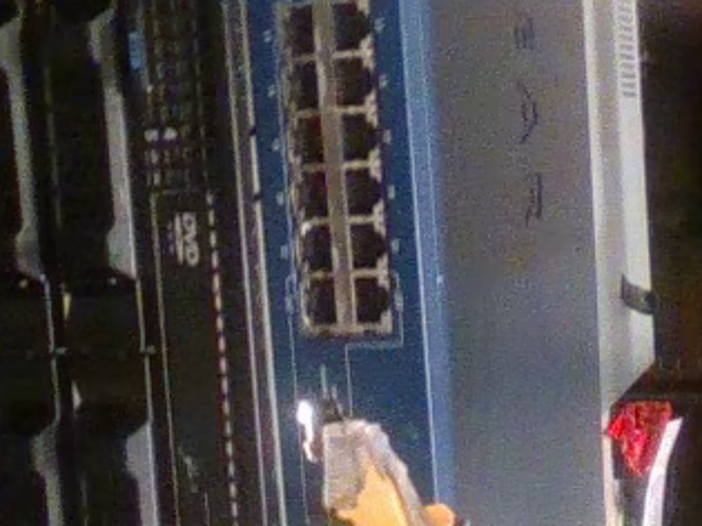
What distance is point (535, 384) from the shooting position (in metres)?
0.453

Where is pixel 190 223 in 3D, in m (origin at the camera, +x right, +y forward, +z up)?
(-0.042, 0.361, 0.010)

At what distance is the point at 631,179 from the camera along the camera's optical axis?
872mm

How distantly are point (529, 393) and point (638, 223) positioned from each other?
472 millimetres

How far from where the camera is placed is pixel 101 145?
36.6cm

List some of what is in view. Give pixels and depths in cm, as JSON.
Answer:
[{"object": "blue network switch", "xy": [509, 92], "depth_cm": 43.6}]

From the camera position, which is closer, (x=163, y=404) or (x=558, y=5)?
(x=163, y=404)

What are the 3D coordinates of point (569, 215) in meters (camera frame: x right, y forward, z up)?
(0.082, 0.509, 0.018)

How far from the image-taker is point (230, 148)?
1.166 feet

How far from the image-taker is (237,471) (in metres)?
0.363

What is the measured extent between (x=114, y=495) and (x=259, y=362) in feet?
0.179

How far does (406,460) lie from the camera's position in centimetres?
35.7

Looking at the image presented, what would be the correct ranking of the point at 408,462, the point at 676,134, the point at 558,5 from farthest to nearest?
1. the point at 676,134
2. the point at 558,5
3. the point at 408,462

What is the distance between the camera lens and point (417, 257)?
0.351m

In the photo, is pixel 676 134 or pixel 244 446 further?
pixel 676 134

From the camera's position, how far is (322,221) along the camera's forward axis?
0.360m

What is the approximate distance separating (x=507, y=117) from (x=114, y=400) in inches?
6.05
